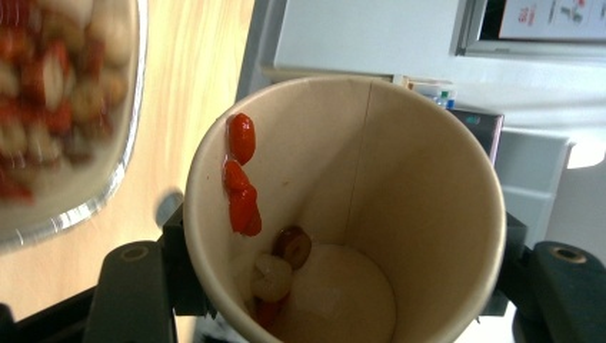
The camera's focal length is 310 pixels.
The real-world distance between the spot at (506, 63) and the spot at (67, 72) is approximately 145 cm.
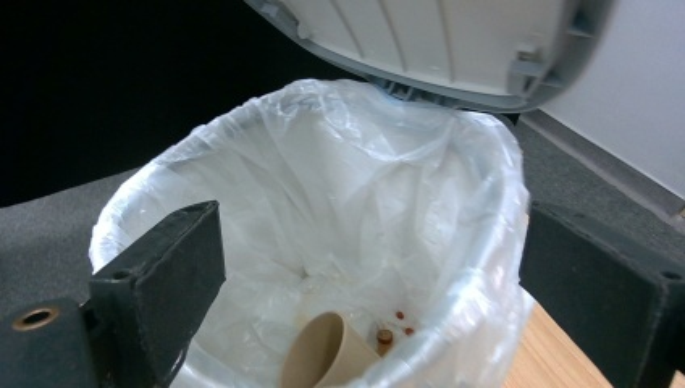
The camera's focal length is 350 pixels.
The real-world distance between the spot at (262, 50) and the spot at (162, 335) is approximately 114 cm.
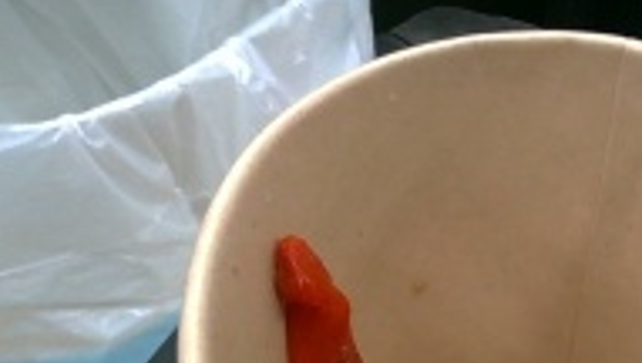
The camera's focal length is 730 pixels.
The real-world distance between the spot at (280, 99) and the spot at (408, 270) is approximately 17 cm.
